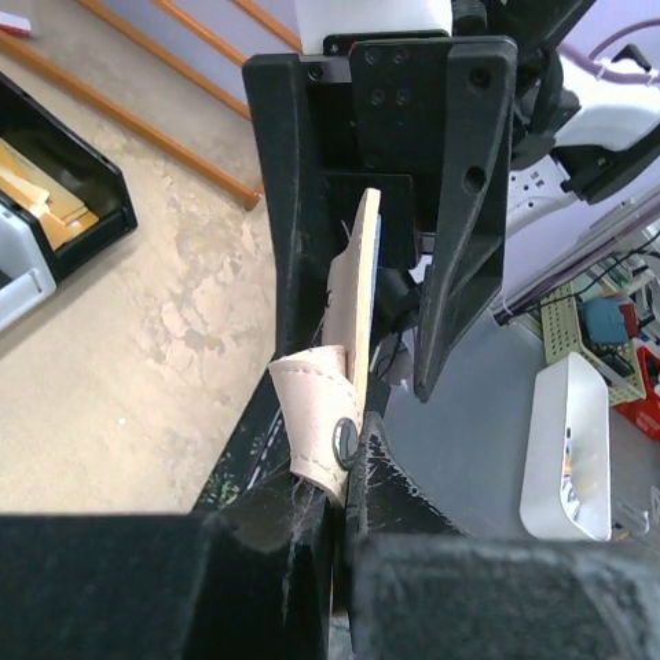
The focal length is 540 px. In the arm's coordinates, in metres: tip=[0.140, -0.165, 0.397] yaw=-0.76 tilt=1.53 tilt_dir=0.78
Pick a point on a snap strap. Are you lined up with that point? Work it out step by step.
Snap strap: at (321, 410)
Going straight down, the gripper lands at: (60, 638)
Offset right in the picture ≈ -0.024 m (as if seen from straight overhead; perspective puts the point's pixel right of the landing spot)
Offset up in the picture ≈ -0.016 m (as if seen from straight overhead; perspective puts the point's pixel above the landing spot)
Picture right, in the arm's axes = (cos(yaw), sin(yaw)) = (cos(-0.76), sin(-0.76)) = (0.725, -0.689)
Picture up, in the arm's axes = (-sin(yaw), cos(yaw)) = (0.689, 0.725)
Move = offset right × picture right + offset up × picture up = -0.024 × (0.725, -0.689) + (-0.016) × (0.689, 0.725) = (-0.028, 0.005) m
New position = tip + move = (0.140, -0.165) + (-0.028, 0.005) = (0.112, -0.160) m
Length of the move = √((-0.028)² + 0.005²) = 0.028 m
Lined up (within 0.02 m)? 0.028 ≥ 0.02, so no
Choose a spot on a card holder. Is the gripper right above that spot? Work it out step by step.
Card holder: at (365, 296)
Going straight down, the gripper lands at: (60, 638)
Offset right in the picture ≈ -0.015 m (as if seen from straight overhead; perspective puts the point's pixel right of the landing spot)
Offset up in the picture ≈ 0.020 m
Picture right, in the arm's axes = (cos(yaw), sin(yaw)) = (cos(-0.76), sin(-0.76)) = (0.725, -0.689)
Picture up, in the arm's axes = (-sin(yaw), cos(yaw)) = (0.689, 0.725)
Move = offset right × picture right + offset up × picture up = -0.015 × (0.725, -0.689) + 0.020 × (0.689, 0.725) = (0.003, 0.025) m
New position = tip + move = (0.140, -0.165) + (0.003, 0.025) = (0.143, -0.140) m
Length of the move = √(0.003² + 0.025²) = 0.025 m
Lined up (within 0.02 m)? 0.025 ≥ 0.02, so no
